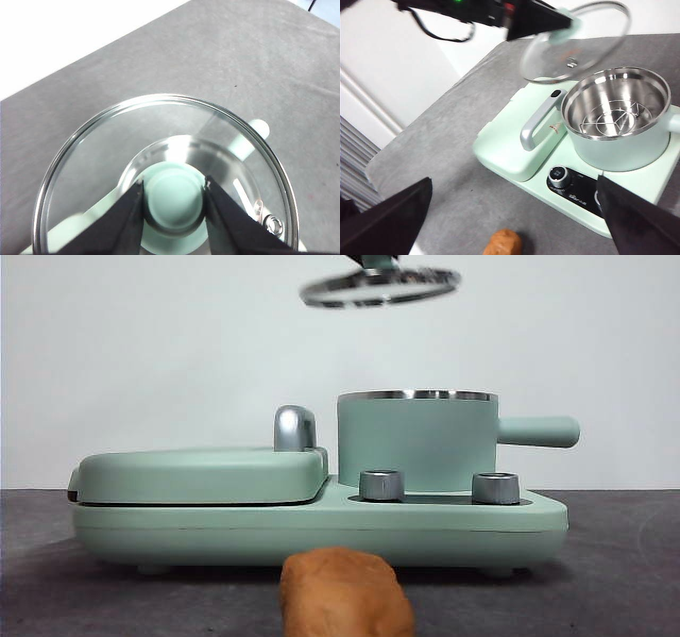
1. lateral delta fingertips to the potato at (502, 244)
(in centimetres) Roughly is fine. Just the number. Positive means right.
-2
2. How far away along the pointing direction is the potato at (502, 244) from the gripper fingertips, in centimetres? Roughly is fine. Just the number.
18
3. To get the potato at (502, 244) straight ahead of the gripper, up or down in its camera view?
down
